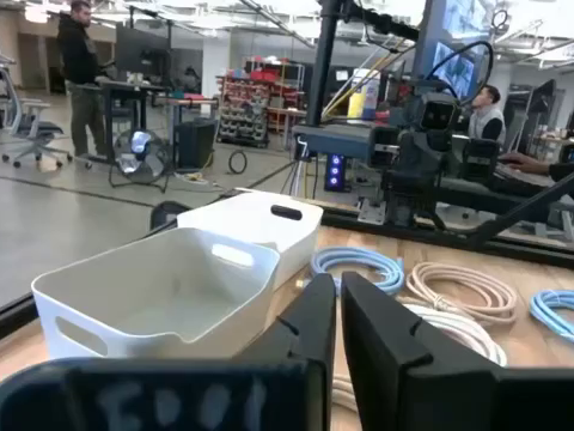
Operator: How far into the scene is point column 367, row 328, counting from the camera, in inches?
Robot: 3.0
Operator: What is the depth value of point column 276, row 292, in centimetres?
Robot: 49.3
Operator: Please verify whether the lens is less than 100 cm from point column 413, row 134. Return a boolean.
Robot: true
